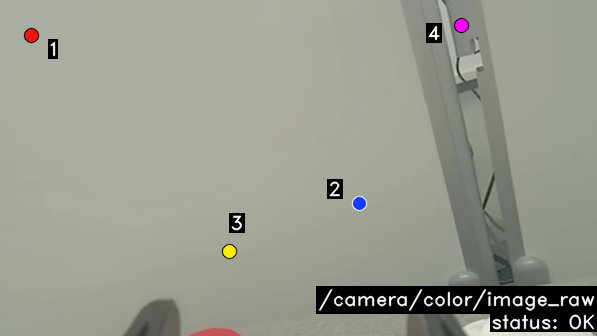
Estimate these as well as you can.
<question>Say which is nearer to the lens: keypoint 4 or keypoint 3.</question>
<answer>Of the two, keypoint 4 and keypoint 3, the one nearest the camera is keypoint 4.</answer>
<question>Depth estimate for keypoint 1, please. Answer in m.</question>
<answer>Looking through the camera, keypoint 1 is about 0.697 m away.</answer>
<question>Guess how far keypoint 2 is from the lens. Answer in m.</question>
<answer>The depth of keypoint 2 is 0.680 m.</answer>
